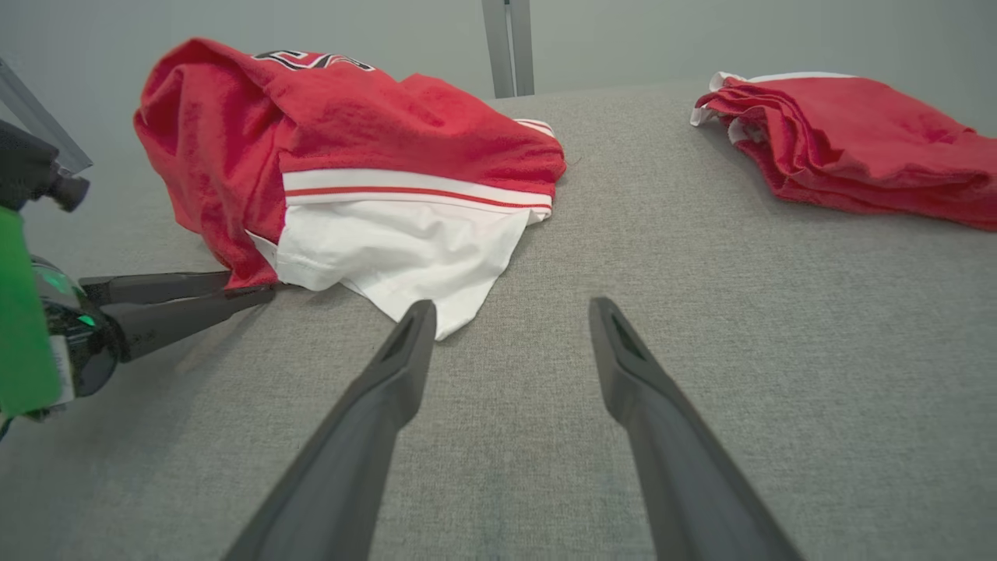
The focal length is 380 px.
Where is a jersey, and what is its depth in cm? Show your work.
Position in the image: (351, 132)
Edge pixels: (313, 290), (368, 64)
Size in the image = sqrt((368 - 313)^2 + (290 - 64)^2) = 233 px
Actual size: about 14.0 cm
Distance from the camera = focal length * actual size / size in the image = 380 * 14.0 / 233 = 22.8 cm
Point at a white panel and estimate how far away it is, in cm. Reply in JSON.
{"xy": [398, 249], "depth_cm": 22.9}
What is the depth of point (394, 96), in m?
0.227
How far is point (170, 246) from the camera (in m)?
0.295
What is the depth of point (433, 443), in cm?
17.5
